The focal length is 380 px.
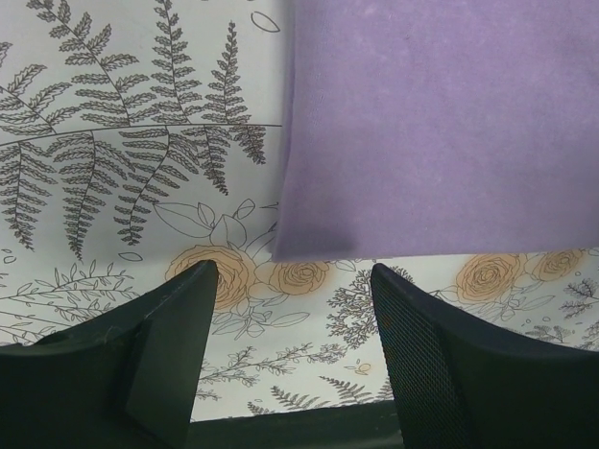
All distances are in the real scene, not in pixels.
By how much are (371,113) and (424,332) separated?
8.6 centimetres

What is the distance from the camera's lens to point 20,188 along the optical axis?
0.437 feet

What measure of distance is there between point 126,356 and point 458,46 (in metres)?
0.142

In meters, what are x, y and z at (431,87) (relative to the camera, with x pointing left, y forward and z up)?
(-0.049, 0.141, 0.051)

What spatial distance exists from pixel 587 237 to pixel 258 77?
19.0 cm

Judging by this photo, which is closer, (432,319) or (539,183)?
(432,319)

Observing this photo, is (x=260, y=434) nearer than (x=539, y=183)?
No

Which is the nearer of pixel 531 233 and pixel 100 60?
pixel 100 60

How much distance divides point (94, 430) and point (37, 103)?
4.13 inches

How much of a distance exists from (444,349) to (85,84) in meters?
0.129

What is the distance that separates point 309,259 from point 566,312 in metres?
0.179

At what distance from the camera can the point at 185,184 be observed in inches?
5.68

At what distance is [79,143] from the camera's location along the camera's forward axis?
0.423 feet

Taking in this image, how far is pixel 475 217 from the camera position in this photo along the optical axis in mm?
178

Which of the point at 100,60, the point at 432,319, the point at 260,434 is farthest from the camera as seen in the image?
the point at 260,434

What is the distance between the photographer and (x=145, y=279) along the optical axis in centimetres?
16.5

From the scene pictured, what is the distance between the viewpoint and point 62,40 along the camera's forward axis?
11.2 centimetres

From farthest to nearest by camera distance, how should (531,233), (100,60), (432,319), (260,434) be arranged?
1. (260,434)
2. (531,233)
3. (100,60)
4. (432,319)

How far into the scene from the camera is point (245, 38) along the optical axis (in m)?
0.121

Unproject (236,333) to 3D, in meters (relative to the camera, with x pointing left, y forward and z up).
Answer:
(0.032, 0.193, -0.056)

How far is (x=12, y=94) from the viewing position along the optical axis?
0.117 meters

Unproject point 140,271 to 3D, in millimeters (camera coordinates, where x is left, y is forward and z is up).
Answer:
(69, 162, -21)

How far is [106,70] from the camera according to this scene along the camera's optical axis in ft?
0.389
